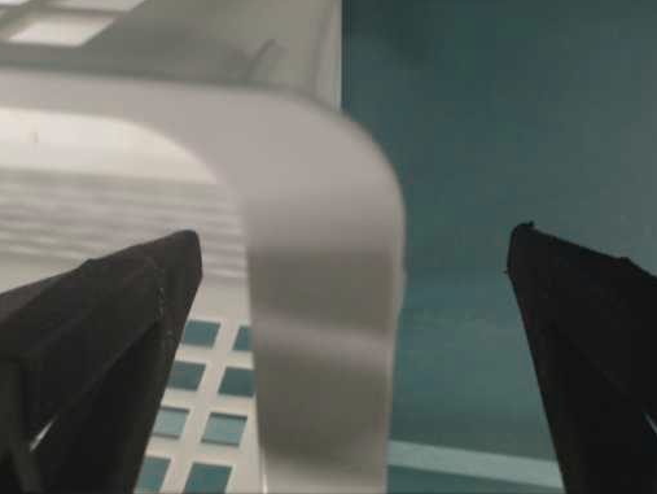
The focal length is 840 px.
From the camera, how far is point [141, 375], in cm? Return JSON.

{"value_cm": 14.1}

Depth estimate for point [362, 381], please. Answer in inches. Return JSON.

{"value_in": 3.9}

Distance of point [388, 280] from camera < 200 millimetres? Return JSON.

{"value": true}

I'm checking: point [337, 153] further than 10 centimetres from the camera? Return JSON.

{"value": false}

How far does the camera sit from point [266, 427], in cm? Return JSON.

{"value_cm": 10.6}

